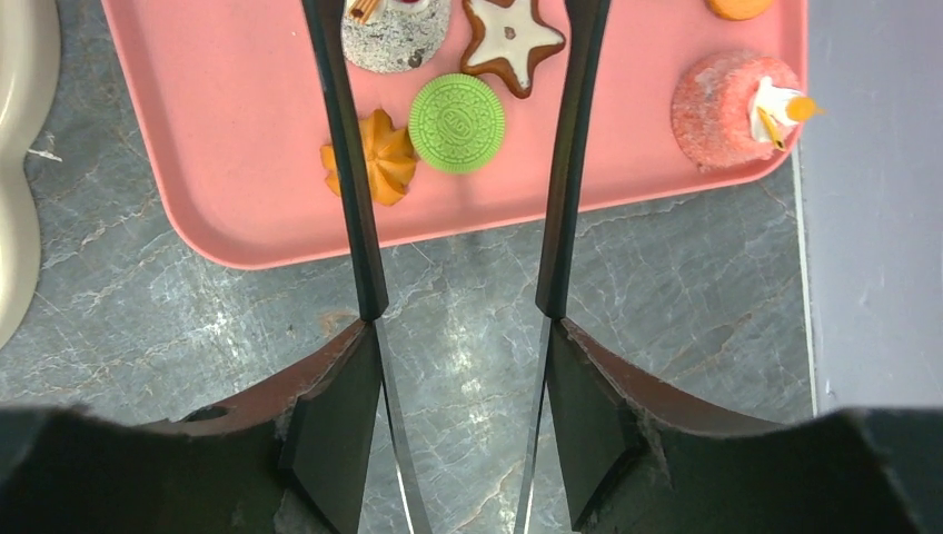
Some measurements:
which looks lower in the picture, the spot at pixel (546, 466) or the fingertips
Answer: The spot at pixel (546, 466)
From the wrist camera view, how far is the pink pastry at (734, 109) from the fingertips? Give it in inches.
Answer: 6.5 inches
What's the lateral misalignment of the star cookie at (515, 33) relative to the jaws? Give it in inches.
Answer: Right by 0.9 inches
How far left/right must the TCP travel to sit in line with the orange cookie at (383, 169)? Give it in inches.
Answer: Left by 1.4 inches
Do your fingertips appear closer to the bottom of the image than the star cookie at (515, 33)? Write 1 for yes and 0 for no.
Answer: 1
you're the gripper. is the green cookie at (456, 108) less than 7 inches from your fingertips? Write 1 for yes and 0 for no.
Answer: 1
